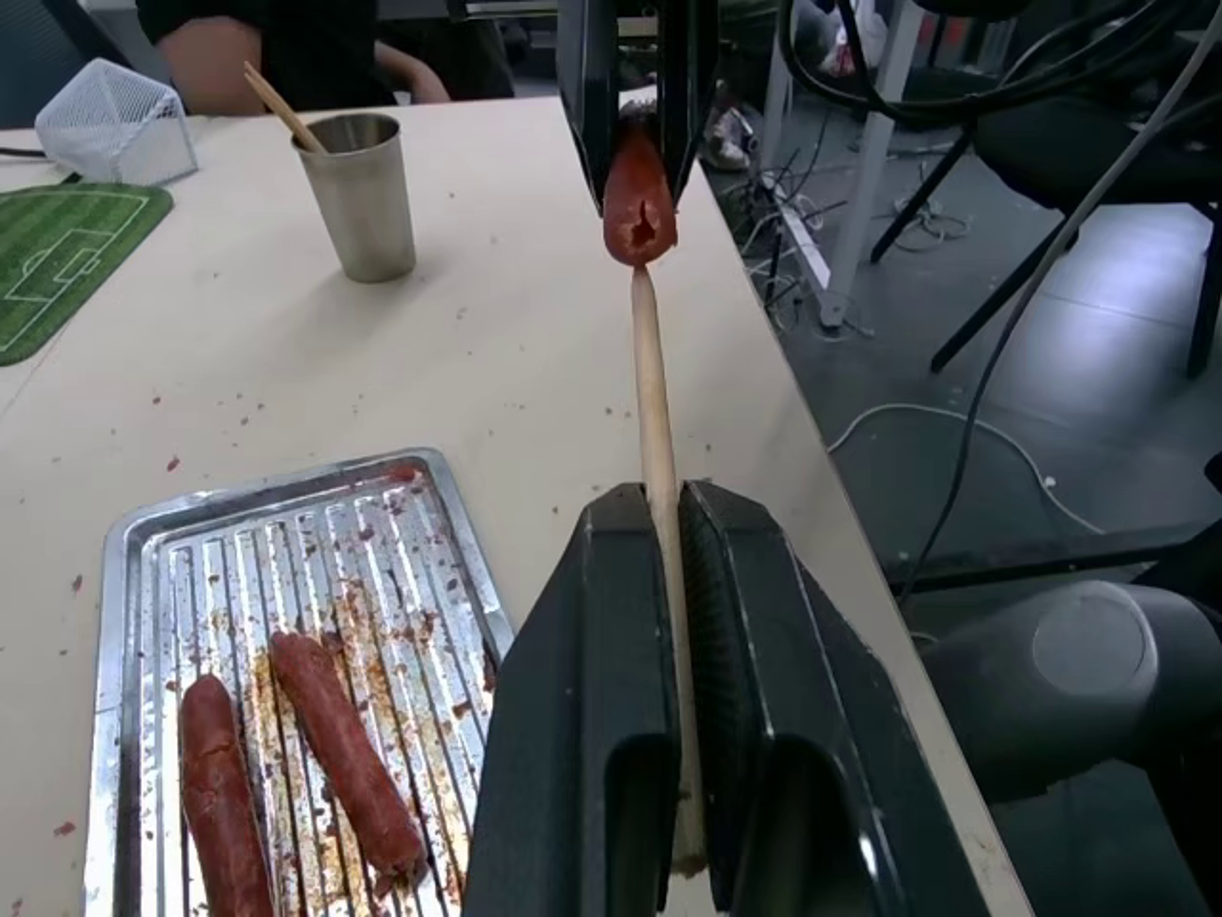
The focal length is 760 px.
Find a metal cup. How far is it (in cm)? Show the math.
Location: (365, 193)
Edge pixels: (342, 112), (365, 281)
Size in the image = √((365 - 342)² + (281 - 112)²) = 171 px
True size ≈ 10.1 cm
Distance from the camera = focal length × true size / size in the image = 760 × 10.1 / 171 = 44.9 cm
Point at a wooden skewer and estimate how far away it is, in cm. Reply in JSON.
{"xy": [653, 404], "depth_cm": 11.2}
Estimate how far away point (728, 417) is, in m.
0.384
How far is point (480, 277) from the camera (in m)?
0.488
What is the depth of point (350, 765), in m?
0.229
